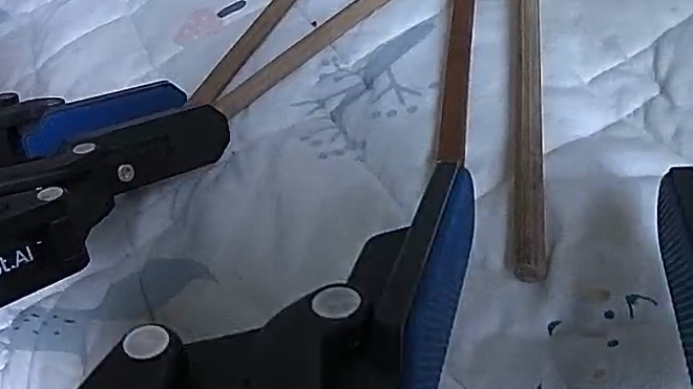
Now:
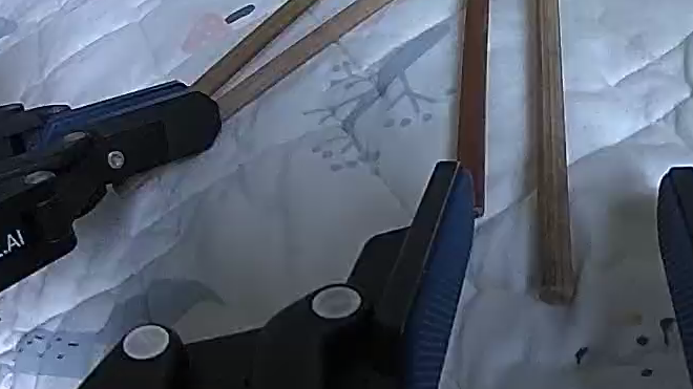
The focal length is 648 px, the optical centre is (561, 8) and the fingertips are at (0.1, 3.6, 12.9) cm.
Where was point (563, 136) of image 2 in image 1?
[540, 128]
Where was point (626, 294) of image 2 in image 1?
[595, 273]
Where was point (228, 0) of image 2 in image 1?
out of view
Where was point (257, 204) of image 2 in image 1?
[249, 189]
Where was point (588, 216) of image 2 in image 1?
[561, 202]
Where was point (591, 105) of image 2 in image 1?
[566, 100]
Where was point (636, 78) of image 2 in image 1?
[608, 76]
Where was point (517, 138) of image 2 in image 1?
[496, 129]
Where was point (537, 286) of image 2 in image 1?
[511, 265]
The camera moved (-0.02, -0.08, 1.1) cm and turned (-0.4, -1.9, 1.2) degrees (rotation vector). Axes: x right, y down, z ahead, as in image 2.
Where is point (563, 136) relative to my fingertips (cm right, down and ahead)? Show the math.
In image 1: (540, 128)
Lens distortion: small
With the camera's turn undone = (540, 128) rotated by (0.4, 1.9, -1.2) degrees = (564, 123)
Disparity in y = 123 - 136 = -13 px
Pixels from centre = 123 - 8 = 115 px
Depth = (focal length * move down - pixels from centre * move ahead) / disparity = (648 * (-0.08) - 115 * 1.1) / (-13) = (-51.84 - 126.5) / (-13) = -178.34 / (-13) = 13.7 cm
Right of the camera = (x - centre x) * depth / focal length = (563 - 561) * 13.7 / 648 = 0.0 cm
Down from the camera = (y - centre y) * depth / focal length = (136 - 8) * 13.7 / 648 = 2.7 cm
Offset = (right, down, depth) - fingertips = (0.0, 2.7, 13.7) - (0.1, 3.6, 12.9) = (-0.1, -0.9, 0.8) cm
Would the fingertips close on that exact spot? maybe
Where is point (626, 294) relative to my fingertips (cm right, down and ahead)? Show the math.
In image 1: (595, 273)
Lens distortion: too large to triangulate
Depth by eye ≈ 11.0 cm
Right of the camera ≈ 1.2 cm
Down from the camera ≈ 5.2 cm
Offset = (right, down, depth) - fingertips = (1.2, 5.2, 11.0) - (0.1, 3.6, 12.9) = (1.1, 1.6, -1.9) cm
Would the fingertips close on that exact spot? maybe
